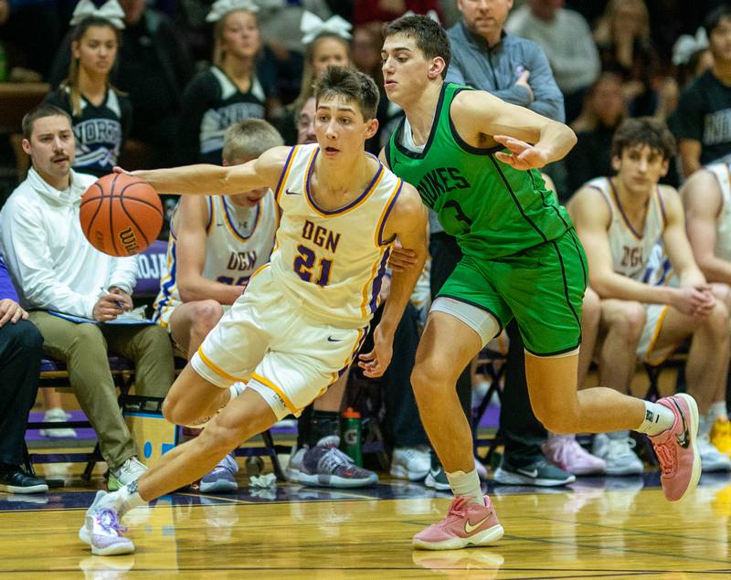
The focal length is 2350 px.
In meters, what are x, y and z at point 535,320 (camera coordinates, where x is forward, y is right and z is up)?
(10.12, 0.73, -0.13)

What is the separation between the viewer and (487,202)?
10.0 metres

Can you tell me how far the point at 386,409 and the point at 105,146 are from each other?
2.69 meters

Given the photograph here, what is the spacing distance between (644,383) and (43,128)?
7.96m

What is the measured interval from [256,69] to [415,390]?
883 cm

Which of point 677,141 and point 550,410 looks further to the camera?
point 677,141

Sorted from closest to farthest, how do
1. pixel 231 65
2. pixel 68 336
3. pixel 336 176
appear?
pixel 336 176, pixel 68 336, pixel 231 65

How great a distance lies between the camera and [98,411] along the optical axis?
485 inches

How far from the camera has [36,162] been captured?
13359 mm

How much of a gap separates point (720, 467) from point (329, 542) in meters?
5.47

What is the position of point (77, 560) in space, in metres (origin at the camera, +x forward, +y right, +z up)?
(8.84, -1.08, -1.02)

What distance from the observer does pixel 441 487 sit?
42.6 feet

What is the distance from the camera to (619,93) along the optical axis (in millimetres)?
18234

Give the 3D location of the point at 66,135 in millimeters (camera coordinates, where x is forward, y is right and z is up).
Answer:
(13297, -1690, 872)

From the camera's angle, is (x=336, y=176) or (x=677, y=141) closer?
(x=336, y=176)

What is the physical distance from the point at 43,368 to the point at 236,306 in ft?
9.93

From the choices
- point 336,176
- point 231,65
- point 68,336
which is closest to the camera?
point 336,176

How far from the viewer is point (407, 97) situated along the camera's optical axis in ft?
32.7

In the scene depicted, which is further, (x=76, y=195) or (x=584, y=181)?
(x=584, y=181)

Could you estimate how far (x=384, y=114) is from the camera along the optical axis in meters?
17.3

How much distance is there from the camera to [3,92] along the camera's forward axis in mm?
17922

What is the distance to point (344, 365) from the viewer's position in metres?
9.76

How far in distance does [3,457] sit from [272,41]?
895 cm
